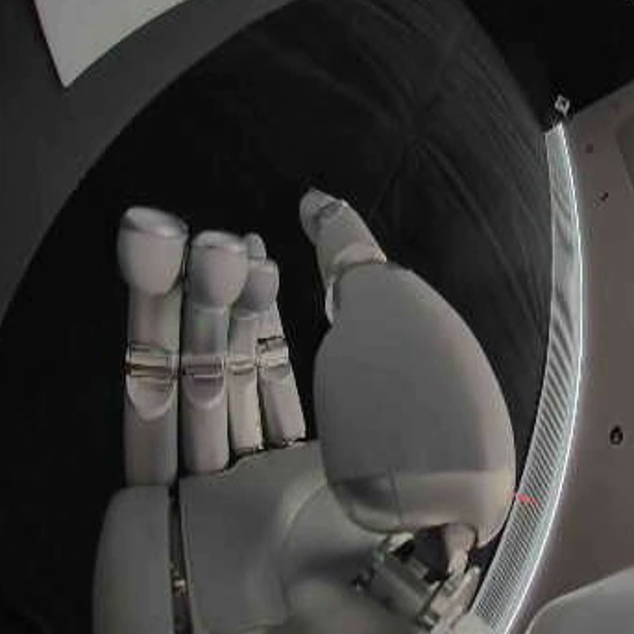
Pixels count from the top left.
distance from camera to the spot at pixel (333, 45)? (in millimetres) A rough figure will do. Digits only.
720
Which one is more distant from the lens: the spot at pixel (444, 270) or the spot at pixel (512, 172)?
spot at pixel (512, 172)
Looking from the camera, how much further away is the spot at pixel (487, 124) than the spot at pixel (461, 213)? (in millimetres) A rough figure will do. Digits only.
160
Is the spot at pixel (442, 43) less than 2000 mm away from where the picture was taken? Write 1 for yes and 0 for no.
1
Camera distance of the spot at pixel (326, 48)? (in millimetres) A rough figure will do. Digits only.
707
